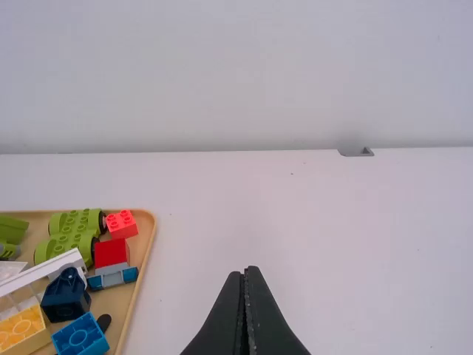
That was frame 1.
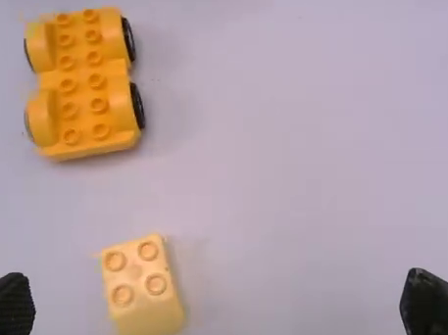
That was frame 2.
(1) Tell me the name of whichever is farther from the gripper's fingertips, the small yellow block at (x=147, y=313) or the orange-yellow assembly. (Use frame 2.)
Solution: orange-yellow assembly
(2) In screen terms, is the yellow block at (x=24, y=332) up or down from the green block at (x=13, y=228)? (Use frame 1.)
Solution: down
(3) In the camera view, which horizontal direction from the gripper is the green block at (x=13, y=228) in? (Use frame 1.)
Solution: left
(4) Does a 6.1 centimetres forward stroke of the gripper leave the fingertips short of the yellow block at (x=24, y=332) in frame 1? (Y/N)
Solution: Y.
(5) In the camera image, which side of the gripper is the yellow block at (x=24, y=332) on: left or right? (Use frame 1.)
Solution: left
